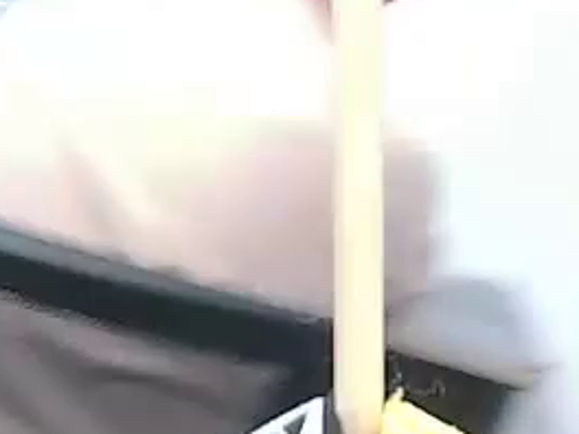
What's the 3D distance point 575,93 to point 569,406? Straight line: 53.5 centimetres.
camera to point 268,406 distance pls About 58.6 centimetres.
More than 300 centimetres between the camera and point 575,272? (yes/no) no
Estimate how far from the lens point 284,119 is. About 71.1 centimetres.
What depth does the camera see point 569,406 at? About 163.5 centimetres.
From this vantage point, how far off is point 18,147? Its depth is about 70.2 centimetres.
